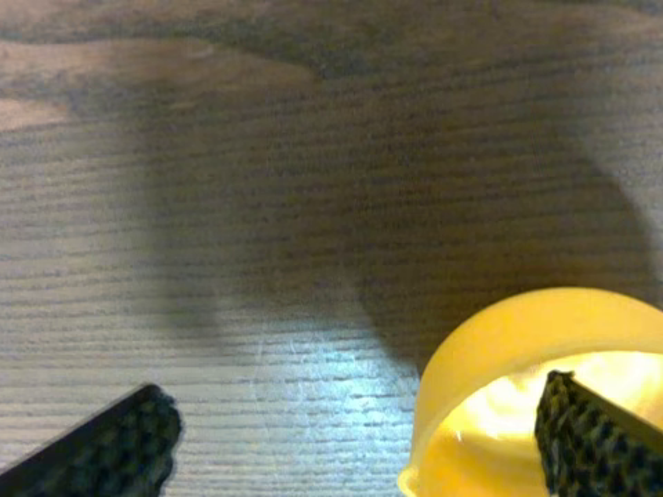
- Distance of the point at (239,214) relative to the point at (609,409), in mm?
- Looks like 86 mm.
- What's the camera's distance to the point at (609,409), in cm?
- 7 cm or so.
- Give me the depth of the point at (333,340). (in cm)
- Roughly 11 cm.
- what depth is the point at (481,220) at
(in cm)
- Around 10 cm.
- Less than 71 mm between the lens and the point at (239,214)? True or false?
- false
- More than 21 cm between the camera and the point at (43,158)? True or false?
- false
